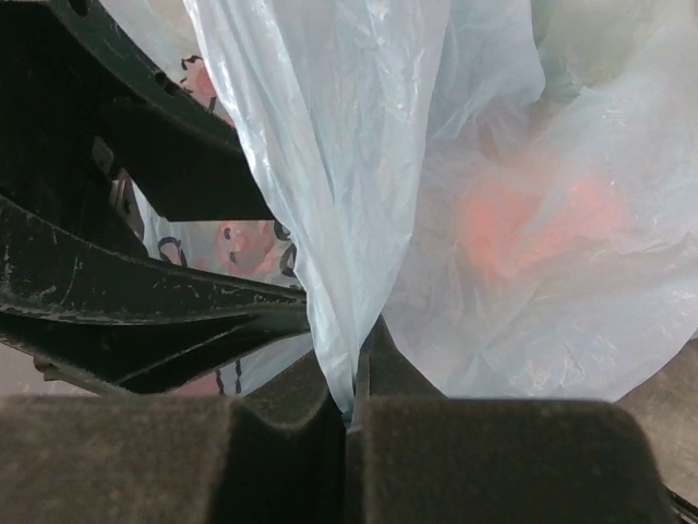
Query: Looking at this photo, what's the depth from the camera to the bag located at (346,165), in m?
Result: 0.112 m
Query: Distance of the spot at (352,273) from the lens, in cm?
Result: 10.7 cm
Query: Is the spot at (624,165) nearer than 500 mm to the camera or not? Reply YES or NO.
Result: YES
